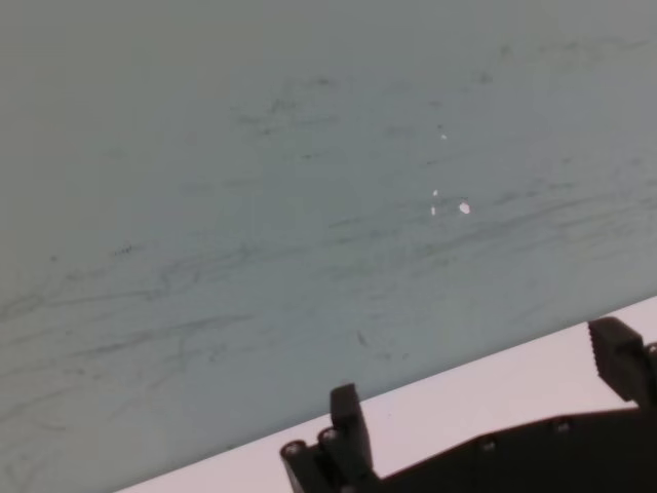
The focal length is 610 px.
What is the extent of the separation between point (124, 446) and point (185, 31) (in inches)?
11.30

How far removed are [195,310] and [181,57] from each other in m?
0.171

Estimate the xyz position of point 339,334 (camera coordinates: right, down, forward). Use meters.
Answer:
(0.002, 0.058, 0.470)

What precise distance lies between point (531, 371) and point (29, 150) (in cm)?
37.8

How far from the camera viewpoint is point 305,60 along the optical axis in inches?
16.87

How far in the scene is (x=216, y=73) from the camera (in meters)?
0.414

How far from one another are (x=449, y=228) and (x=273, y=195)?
5.54 inches

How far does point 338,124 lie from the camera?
44.3cm

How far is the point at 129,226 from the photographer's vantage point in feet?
1.363

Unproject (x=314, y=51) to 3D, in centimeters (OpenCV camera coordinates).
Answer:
(-1.5, -14.3, 42.9)

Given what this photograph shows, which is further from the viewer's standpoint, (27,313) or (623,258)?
(623,258)

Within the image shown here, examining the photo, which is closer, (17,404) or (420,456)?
(420,456)

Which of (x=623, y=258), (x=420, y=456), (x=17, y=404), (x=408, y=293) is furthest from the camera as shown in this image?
(x=623, y=258)

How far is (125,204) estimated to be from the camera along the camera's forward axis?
41.3cm

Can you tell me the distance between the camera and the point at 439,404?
0.447 m

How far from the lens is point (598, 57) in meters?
0.490

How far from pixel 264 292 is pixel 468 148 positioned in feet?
0.623

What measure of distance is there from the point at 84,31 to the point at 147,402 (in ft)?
0.817

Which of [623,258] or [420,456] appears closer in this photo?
[420,456]

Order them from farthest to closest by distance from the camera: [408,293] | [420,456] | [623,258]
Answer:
1. [623,258]
2. [408,293]
3. [420,456]

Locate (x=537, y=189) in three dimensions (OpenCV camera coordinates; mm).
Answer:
(161, -55, 496)

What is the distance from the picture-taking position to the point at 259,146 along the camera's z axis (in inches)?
16.93

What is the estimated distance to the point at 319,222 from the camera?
45.1cm
